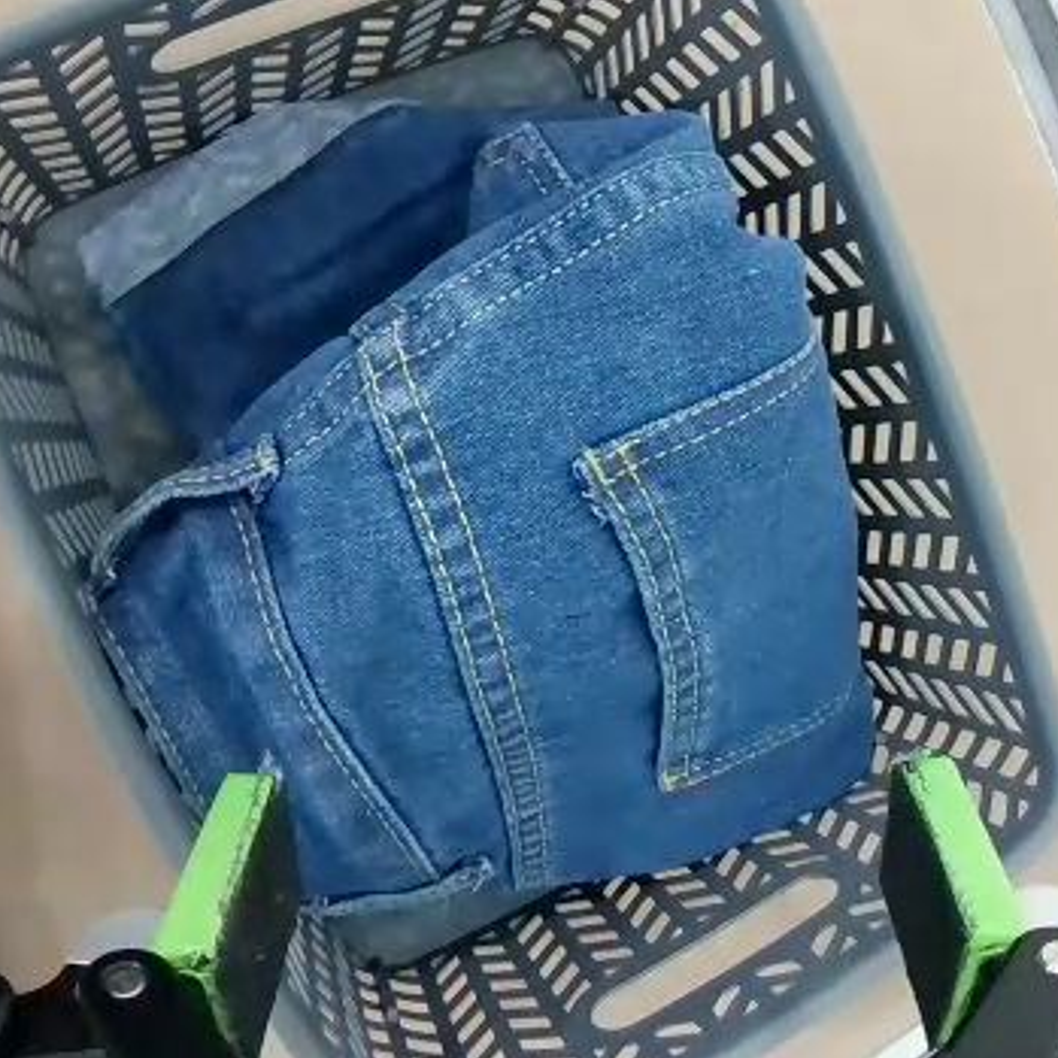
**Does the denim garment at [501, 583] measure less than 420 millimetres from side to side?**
Yes

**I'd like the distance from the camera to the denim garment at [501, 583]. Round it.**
Approx. 23 centimetres

